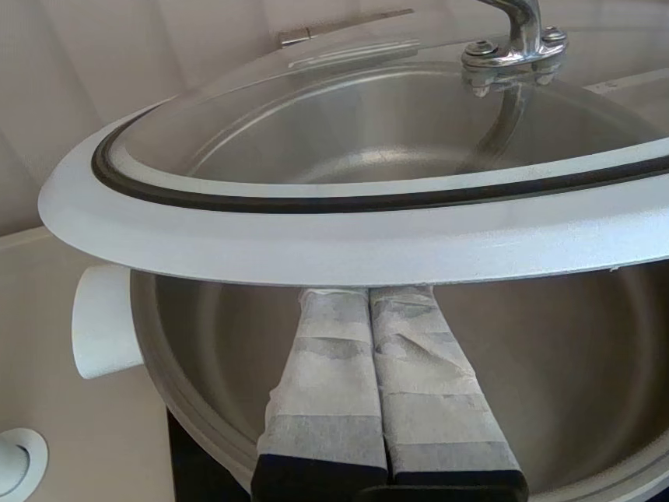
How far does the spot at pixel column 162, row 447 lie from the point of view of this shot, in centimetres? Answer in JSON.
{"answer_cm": 34.0}
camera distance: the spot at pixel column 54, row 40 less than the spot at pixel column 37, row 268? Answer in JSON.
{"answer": true}
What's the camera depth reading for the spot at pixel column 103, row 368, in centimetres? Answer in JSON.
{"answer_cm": 28.4}
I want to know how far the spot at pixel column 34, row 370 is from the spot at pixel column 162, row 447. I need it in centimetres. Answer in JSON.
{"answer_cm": 13.2}
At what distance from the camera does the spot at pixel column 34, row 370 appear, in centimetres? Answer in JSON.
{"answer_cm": 38.7}
